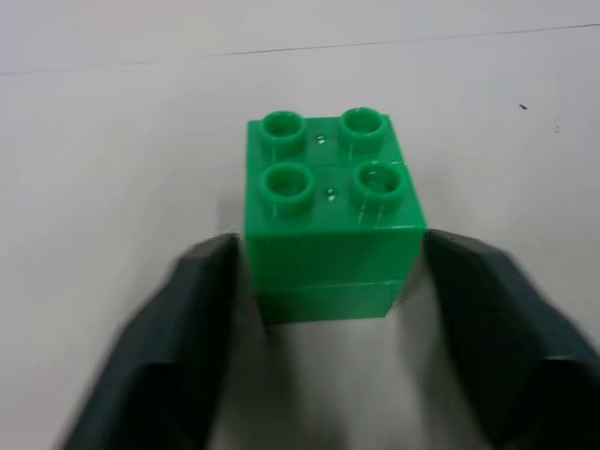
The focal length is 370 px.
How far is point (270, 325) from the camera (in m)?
0.099
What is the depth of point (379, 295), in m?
0.093
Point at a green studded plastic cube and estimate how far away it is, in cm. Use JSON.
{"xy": [334, 227], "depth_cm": 7.3}
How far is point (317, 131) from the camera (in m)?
0.092
